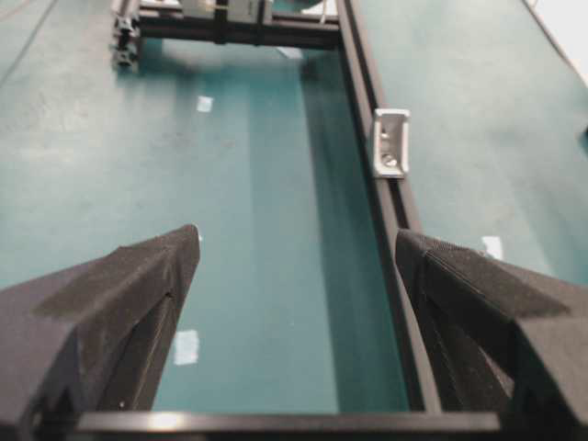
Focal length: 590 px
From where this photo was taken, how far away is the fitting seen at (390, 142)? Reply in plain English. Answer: Maybe 33.8 cm.
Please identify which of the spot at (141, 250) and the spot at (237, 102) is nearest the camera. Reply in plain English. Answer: The spot at (141, 250) is nearer the lens.
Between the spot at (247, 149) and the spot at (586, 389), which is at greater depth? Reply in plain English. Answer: The spot at (247, 149) is more distant.
